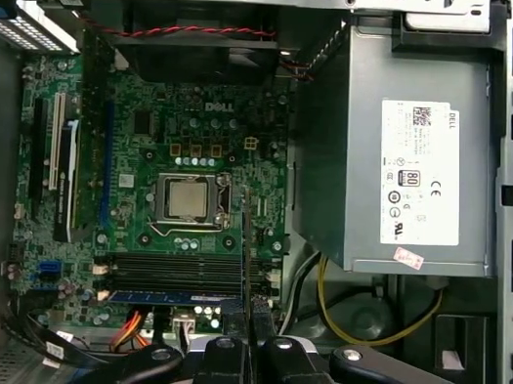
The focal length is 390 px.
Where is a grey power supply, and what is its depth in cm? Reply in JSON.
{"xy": [398, 168], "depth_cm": 20.9}
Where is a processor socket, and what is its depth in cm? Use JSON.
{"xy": [193, 198], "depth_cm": 34.3}
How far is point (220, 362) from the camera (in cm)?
9.9
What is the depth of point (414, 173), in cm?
20.8
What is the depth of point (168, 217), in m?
0.343
